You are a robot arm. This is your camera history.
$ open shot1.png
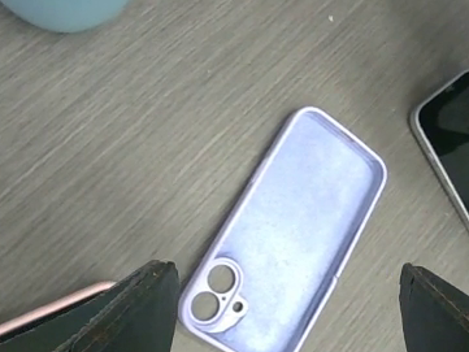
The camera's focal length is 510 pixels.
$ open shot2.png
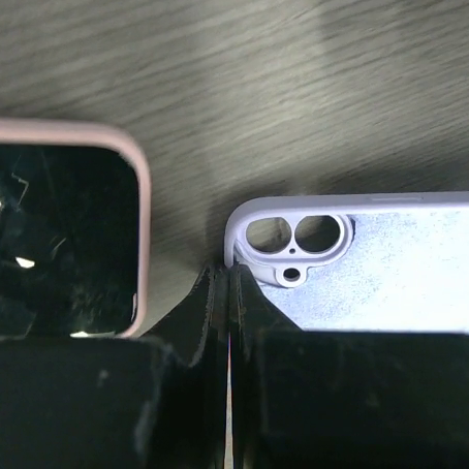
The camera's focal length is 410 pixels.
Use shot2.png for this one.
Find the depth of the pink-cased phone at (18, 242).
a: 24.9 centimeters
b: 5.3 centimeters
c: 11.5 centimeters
c
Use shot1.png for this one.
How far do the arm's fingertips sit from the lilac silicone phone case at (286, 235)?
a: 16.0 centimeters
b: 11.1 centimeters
a
